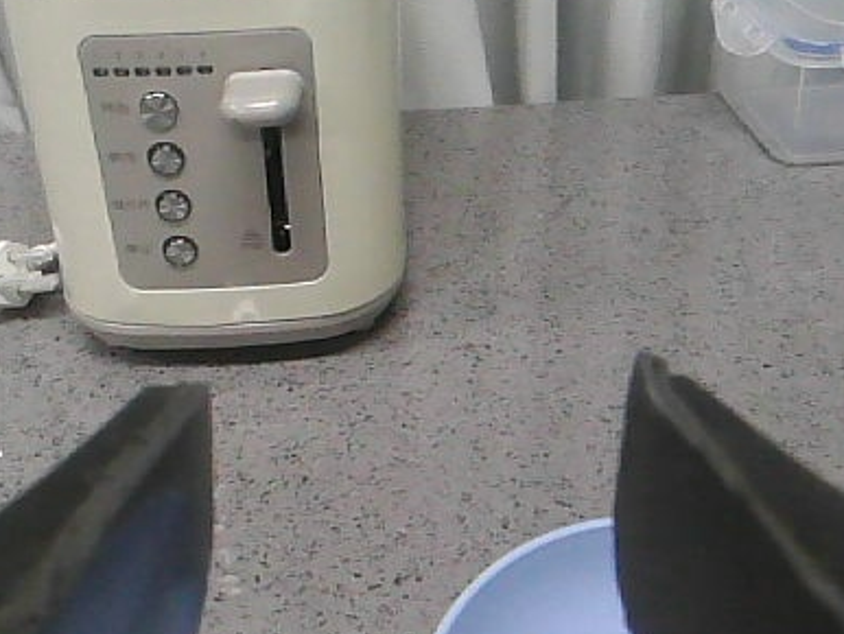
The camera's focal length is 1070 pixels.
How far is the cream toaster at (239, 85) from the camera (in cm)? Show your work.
Physical span: about 14.1 cm
Opposite edges: (22, 95), (395, 79)
Apparent span = sqrt((395 - 22)^2 + (95 - 79)^2) = 373 px
Distance from the camera = focal length * physical span / apparent span = 1070 * 14.1 / 373 = 40.4 cm
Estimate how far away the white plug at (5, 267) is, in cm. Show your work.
Physical span: about 3.1 cm
Opposite edges: (2, 241), (11, 308)
Apparent span = sqrt((11 - 2)^2 + (308 - 241)^2) = 68 px
Distance from the camera = focal length * physical span / apparent span = 1070 * 3.1 / 68 = 48.8 cm
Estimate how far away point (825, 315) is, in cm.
48.1
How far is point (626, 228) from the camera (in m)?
0.55
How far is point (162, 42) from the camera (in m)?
0.38
